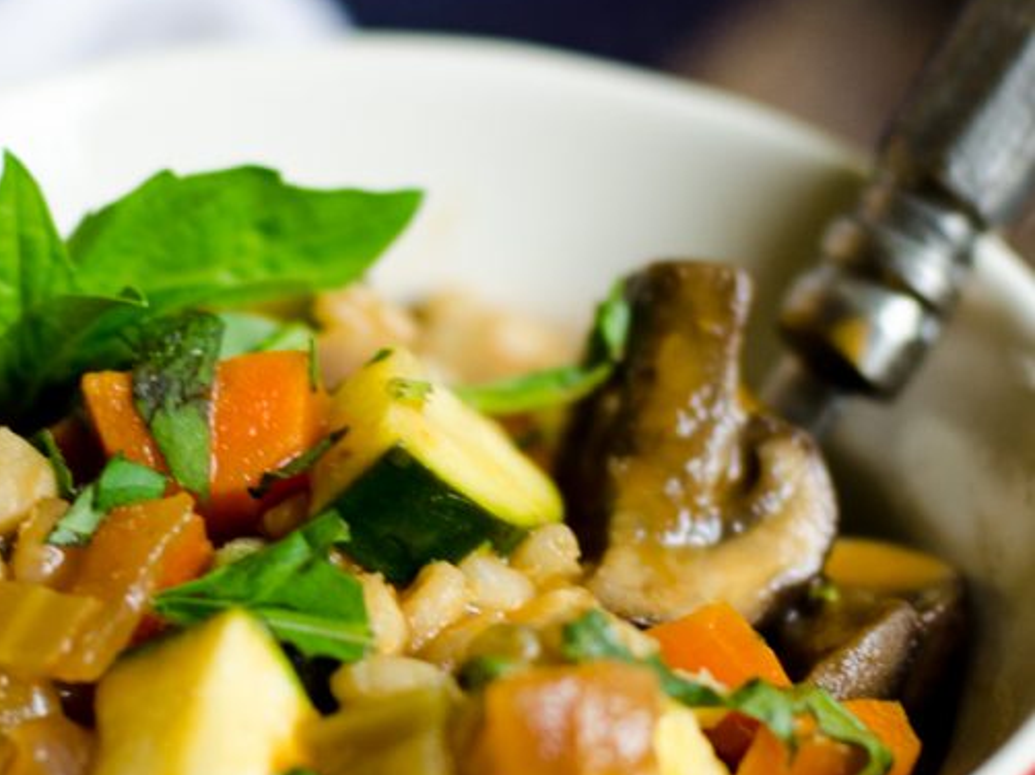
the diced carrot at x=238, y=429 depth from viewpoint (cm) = 28
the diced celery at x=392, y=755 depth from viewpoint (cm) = 25
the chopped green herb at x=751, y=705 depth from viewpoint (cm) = 26
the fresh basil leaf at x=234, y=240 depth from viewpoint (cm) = 29
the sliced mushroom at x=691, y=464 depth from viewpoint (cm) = 29
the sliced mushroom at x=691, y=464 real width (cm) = 2
